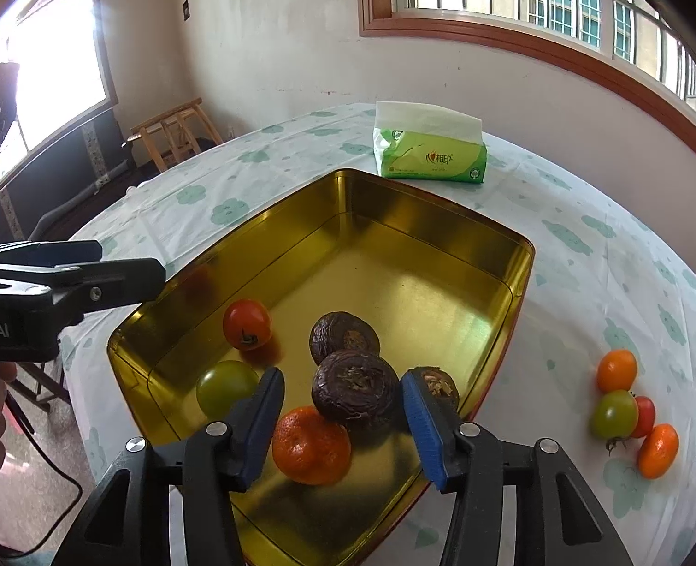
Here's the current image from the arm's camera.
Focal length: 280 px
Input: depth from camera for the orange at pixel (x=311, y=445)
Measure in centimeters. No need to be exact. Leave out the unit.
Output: 11
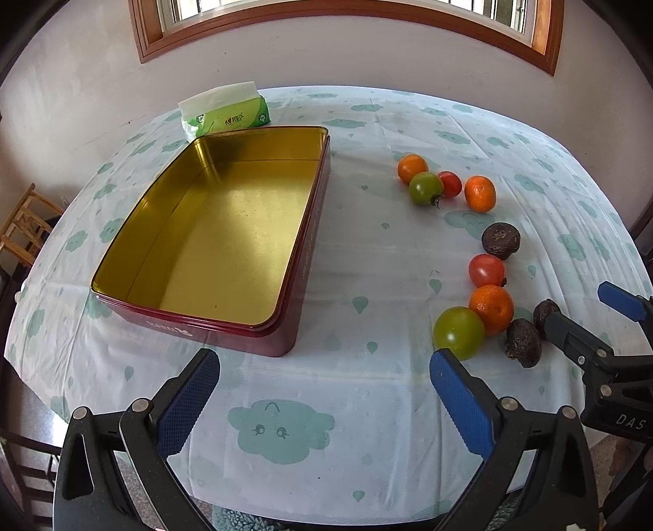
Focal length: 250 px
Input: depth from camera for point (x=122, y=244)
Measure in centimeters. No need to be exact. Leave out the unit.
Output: 17
